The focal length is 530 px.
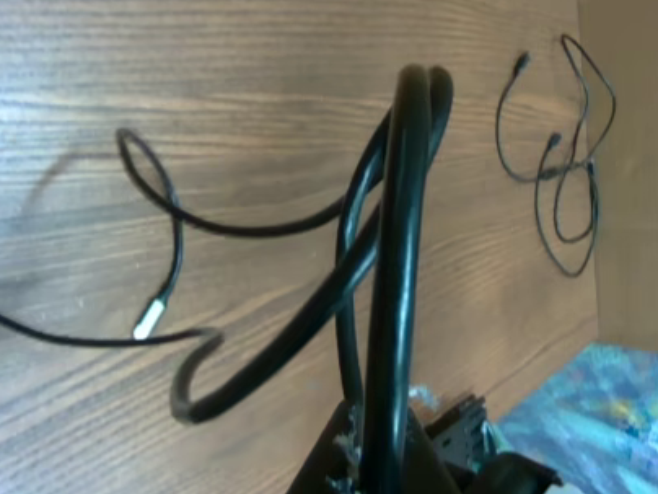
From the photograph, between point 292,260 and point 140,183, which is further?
point 292,260

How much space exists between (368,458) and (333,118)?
1.477 ft

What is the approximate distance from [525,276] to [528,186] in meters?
0.13

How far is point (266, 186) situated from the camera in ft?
1.48

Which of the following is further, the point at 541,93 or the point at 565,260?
the point at 565,260

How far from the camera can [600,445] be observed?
3.223 ft

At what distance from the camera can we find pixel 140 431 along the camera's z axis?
38.8 centimetres

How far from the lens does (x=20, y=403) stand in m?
0.34

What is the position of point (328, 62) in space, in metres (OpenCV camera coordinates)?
(0.000, -0.171, 0.490)

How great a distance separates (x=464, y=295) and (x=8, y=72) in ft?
1.64

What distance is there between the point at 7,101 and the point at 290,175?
0.684ft

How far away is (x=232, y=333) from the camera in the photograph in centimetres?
43.3

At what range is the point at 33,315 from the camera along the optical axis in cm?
34.3

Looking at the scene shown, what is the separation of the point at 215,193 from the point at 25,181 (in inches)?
4.98

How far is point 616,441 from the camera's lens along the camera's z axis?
954mm

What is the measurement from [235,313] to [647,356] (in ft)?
2.59

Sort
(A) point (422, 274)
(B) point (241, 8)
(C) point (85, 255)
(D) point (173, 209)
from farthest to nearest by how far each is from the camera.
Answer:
1. (A) point (422, 274)
2. (B) point (241, 8)
3. (D) point (173, 209)
4. (C) point (85, 255)

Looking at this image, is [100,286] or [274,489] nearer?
[100,286]

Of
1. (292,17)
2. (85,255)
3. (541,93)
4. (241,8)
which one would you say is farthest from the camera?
(541,93)

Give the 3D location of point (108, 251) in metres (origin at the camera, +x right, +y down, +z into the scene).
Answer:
(-0.147, 0.003, 0.371)

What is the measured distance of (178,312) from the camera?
1.324 feet

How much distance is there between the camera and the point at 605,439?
0.97 m

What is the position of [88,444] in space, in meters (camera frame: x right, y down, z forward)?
(-0.157, 0.130, 0.367)
